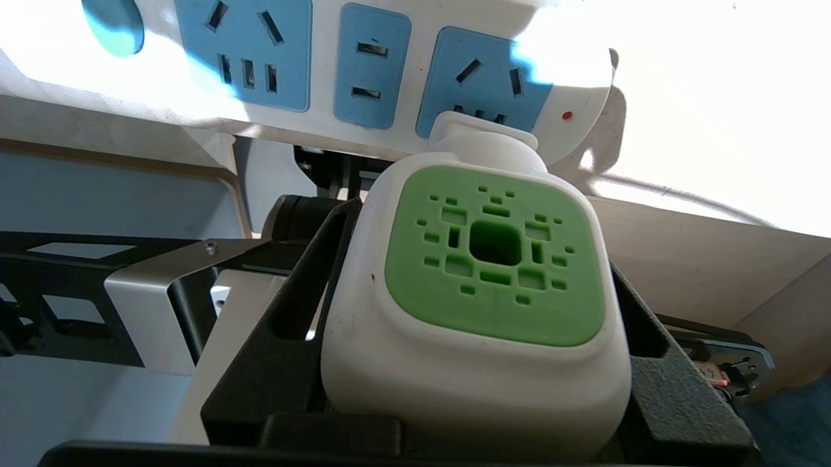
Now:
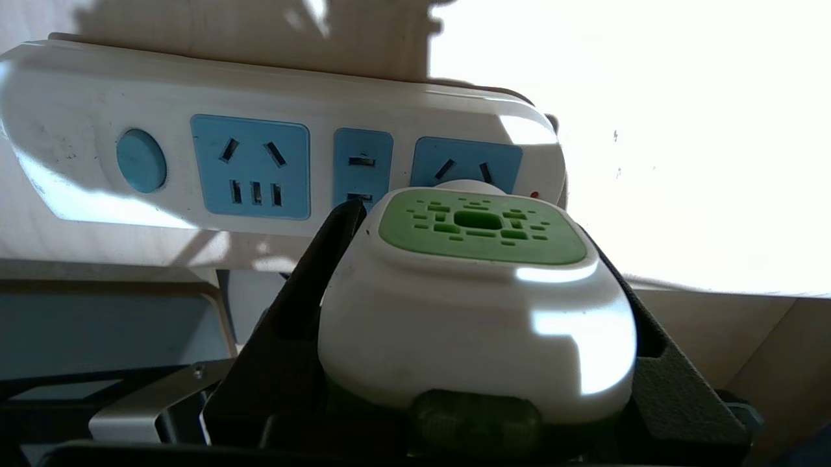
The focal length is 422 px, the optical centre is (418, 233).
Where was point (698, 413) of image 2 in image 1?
on the gripper
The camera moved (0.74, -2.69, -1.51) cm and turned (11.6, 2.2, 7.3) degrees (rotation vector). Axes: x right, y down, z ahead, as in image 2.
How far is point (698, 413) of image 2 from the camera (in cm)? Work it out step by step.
In image 1: it moves with the camera, so can't triangulate
Estimated depth ~ 7.1 cm
